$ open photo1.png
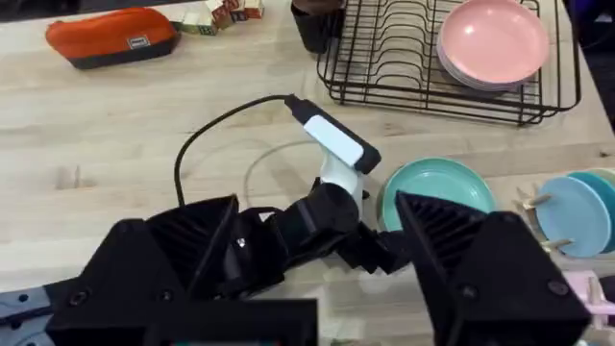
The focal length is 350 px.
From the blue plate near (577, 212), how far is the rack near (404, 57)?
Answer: 38.2 centimeters
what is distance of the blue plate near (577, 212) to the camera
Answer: 48.2 centimeters
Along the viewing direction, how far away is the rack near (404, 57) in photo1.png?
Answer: 67.4 centimeters
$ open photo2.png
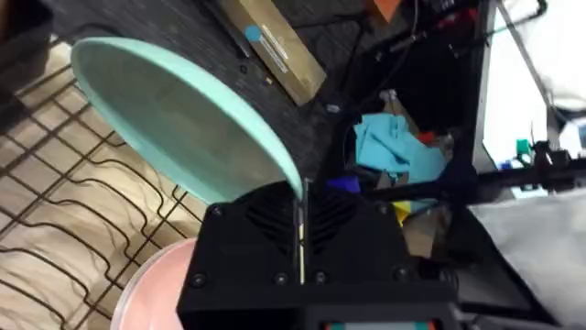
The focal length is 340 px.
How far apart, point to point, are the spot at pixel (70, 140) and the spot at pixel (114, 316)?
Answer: 18.9 centimeters
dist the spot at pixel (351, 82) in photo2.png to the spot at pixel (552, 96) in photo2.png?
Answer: 119.9 centimeters
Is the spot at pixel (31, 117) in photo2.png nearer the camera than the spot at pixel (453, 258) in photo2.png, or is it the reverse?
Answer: The spot at pixel (31, 117) in photo2.png
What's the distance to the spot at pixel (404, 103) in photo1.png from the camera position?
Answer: 64.2 centimeters
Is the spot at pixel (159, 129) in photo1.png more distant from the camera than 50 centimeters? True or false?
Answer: True
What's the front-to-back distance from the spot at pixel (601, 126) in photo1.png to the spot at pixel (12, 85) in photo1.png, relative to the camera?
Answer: 13.2 centimeters
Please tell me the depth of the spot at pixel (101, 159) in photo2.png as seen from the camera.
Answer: 37.7 centimeters
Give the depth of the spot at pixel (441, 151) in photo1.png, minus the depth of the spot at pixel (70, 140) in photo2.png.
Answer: 24.7 centimeters
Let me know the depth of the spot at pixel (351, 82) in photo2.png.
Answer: 222.2 centimeters
